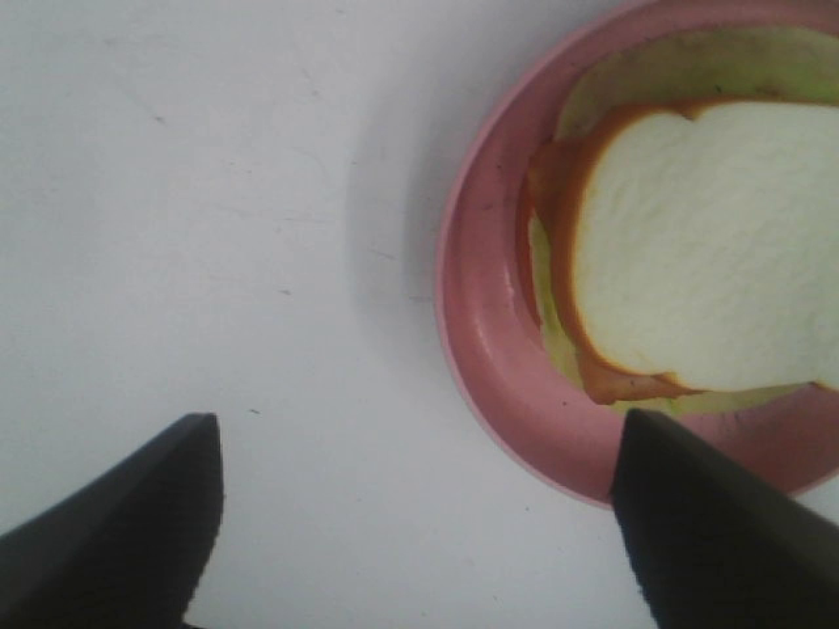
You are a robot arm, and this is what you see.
- finger-to-sandwich near (x=695, y=241) gap: 149 mm
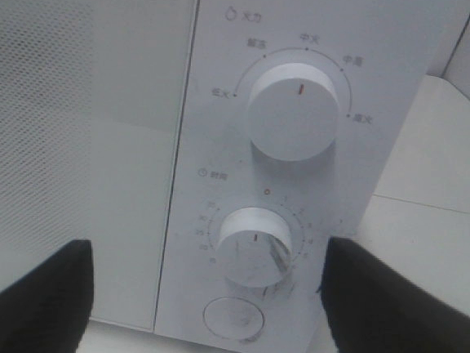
- finger-to-round button gap: 137 mm
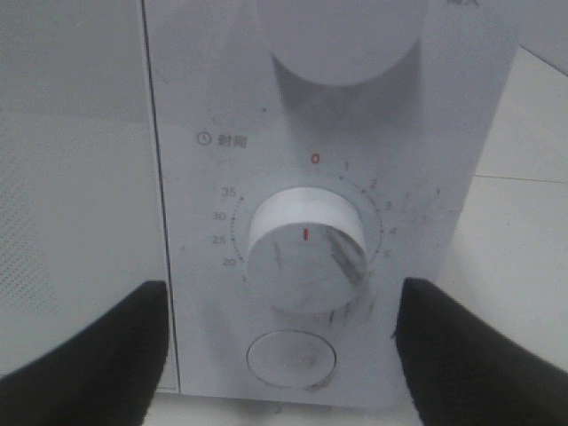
- finger-to-timer dial near (x=306, y=249) gap: 19 mm
